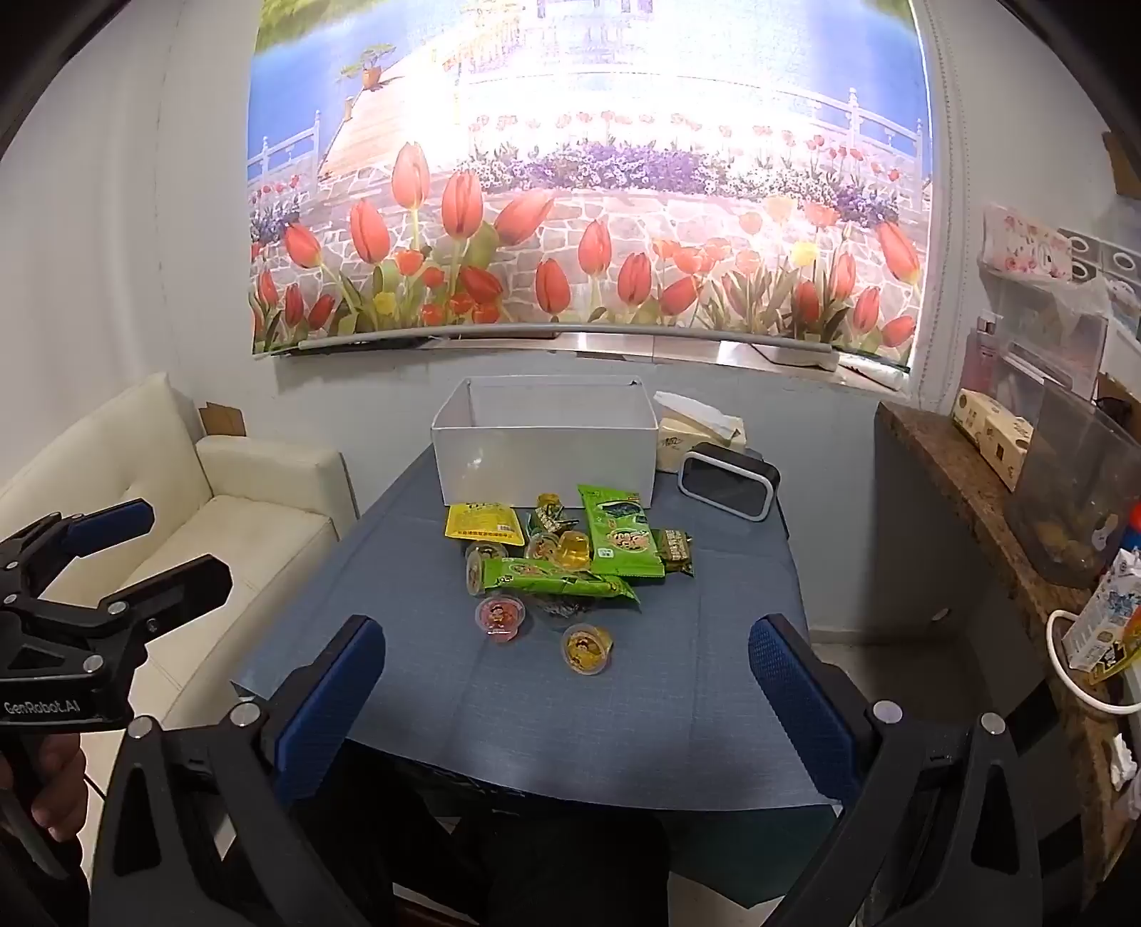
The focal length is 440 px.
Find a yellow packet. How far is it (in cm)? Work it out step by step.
Pixel: (485, 519)
Endpoints: (447, 517), (520, 526)
Size in the image = sqrt((520 - 447)**2 + (526 - 517)**2) = 74 px
Actual size ~ 9.0 cm
Distance from the camera = focal length * actual size / size in the image = 440 * 9.0 / 74 = 53.5 cm
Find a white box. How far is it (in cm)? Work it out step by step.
Pixel: (508, 439)
Endpoints: (432, 439), (656, 441)
Size in the image = sqrt((656 - 432)**2 + (441 - 439)**2) = 224 px
Actual size ~ 28.2 cm
Distance from the camera = focal length * actual size / size in the image = 440 * 28.2 / 224 = 55.4 cm
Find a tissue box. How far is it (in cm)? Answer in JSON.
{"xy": [679, 436], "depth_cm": 62.6}
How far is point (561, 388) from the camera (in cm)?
70.9
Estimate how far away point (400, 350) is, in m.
0.857
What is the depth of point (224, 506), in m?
1.042
